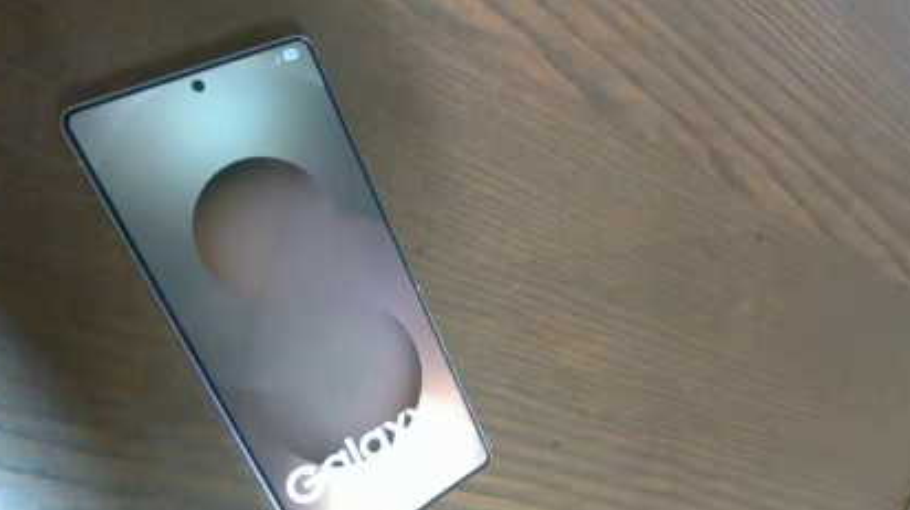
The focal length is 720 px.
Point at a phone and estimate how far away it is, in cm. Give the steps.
Pixel: (219, 153)
Endpoints: (179, 74), (422, 506)
Size in the image = sqrt((422 - 179)^2 + (506 - 74)^2) = 496 px
True size: about 16.0 cm
Depth = focal length * true size / size in the image = 720 * 16.0 / 496 = 23.2 cm
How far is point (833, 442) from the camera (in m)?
0.425
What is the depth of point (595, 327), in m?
0.314
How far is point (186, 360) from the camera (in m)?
0.223
